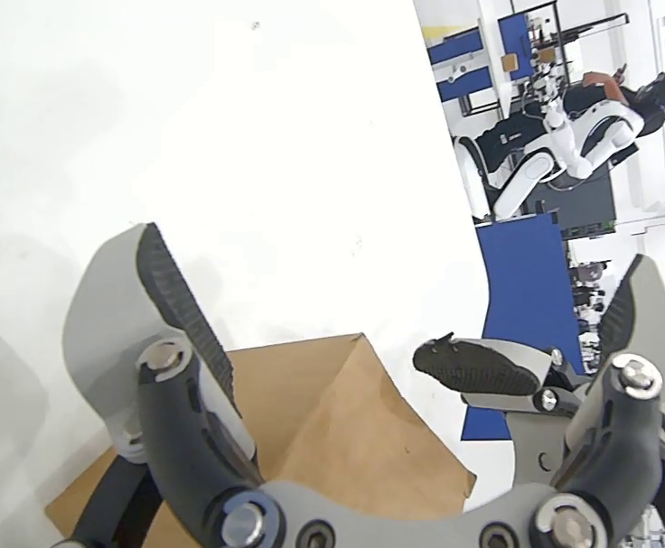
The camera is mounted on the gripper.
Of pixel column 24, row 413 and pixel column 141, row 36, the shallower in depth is pixel column 24, row 413.
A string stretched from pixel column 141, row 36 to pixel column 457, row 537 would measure 22.4 centimetres.
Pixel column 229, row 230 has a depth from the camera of 23.1 centimetres.
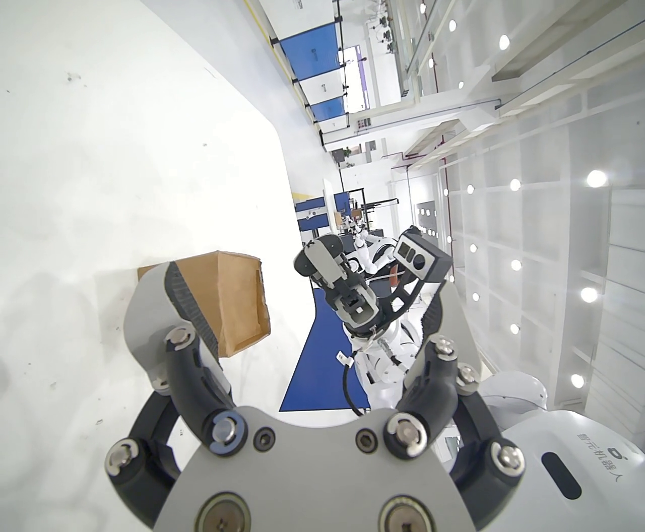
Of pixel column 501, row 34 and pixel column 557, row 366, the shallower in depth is pixel column 501, row 34.
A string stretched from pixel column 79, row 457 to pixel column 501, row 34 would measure 583.0 centimetres.
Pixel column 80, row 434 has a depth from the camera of 14.0 centimetres.
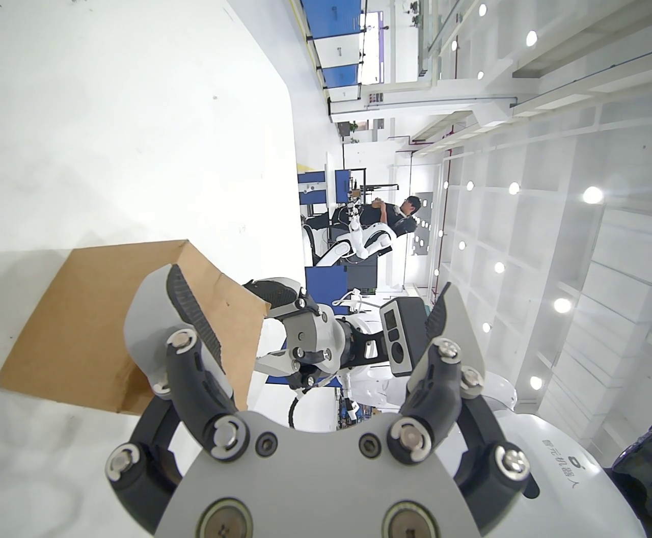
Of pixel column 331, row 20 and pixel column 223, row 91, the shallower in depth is pixel column 223, row 91.
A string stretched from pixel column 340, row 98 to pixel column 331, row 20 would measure 177.9 centimetres.
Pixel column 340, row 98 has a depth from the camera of 527.3 centimetres.
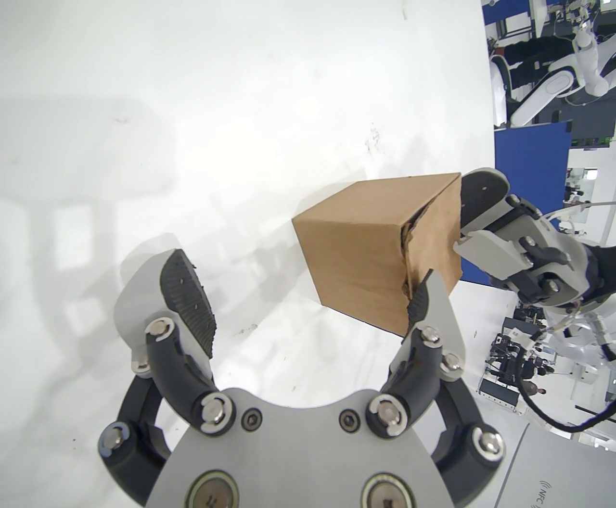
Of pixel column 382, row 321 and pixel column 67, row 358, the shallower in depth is pixel column 67, row 358.
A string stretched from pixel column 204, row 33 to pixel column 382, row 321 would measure 18.7 centimetres.
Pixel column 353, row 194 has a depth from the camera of 16.7 centimetres.
